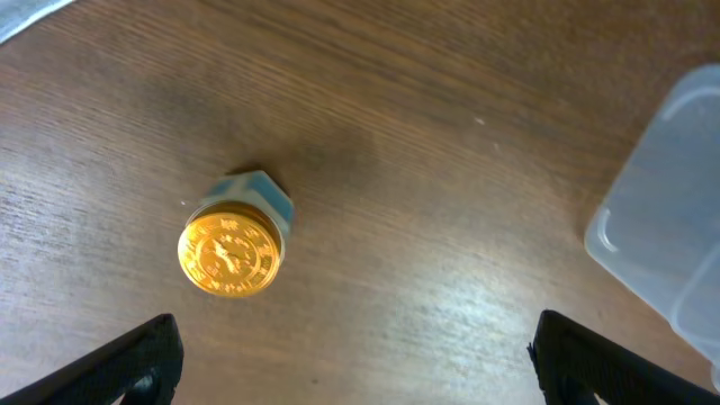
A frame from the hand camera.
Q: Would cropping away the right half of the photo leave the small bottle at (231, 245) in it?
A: yes
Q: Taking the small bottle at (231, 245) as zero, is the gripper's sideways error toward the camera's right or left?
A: right
